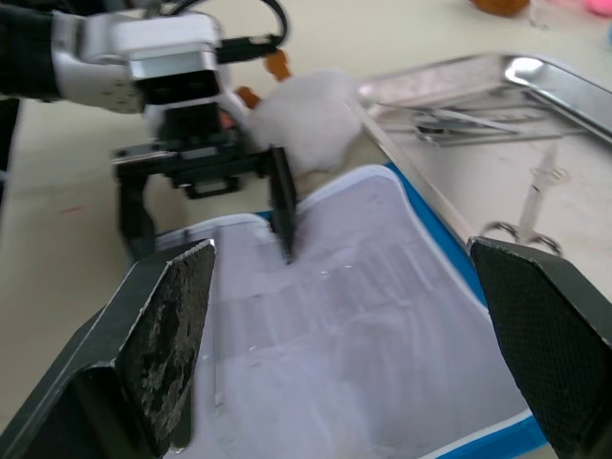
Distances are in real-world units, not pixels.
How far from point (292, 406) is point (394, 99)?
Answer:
278 millimetres
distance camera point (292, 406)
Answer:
172 millimetres
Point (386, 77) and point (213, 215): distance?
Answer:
200 millimetres
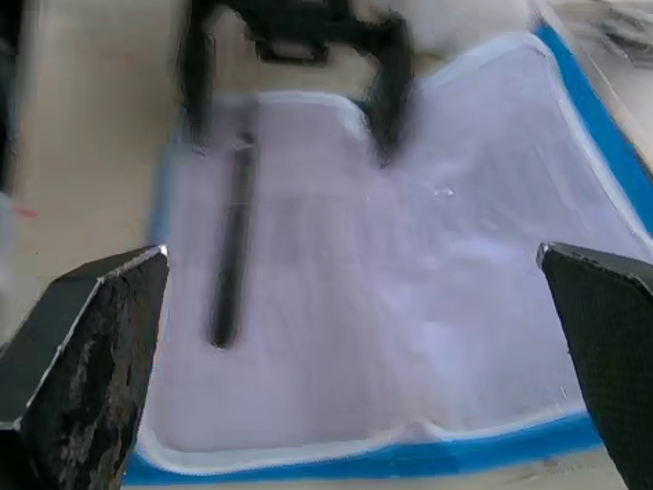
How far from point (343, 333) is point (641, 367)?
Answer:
130 millimetres
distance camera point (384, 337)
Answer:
196 millimetres
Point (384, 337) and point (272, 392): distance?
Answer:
45 millimetres
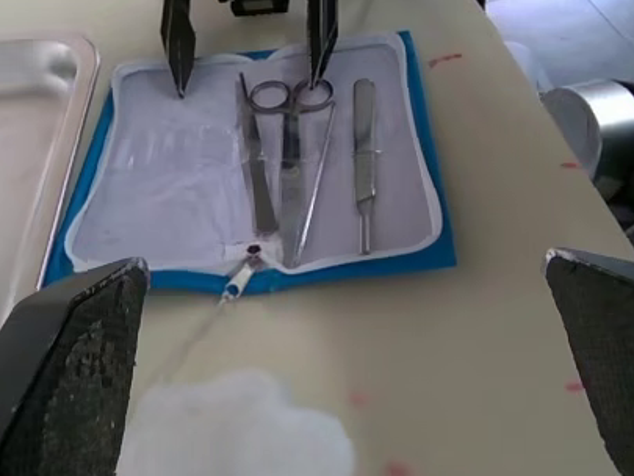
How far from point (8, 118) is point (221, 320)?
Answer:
209 millimetres
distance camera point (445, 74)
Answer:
341 millimetres
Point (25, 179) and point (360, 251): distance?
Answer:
195 millimetres
